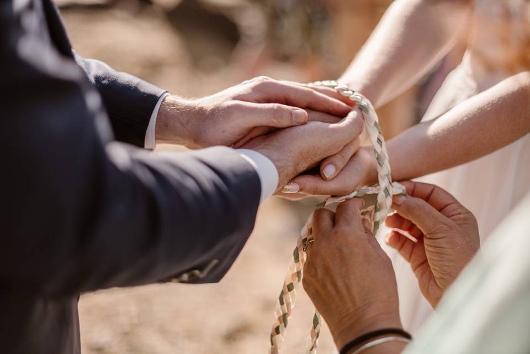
[request] I'd like the distance from the camera to the white shirt cuff at (152, 125). (in inches) Number only.
[reply] 31.3
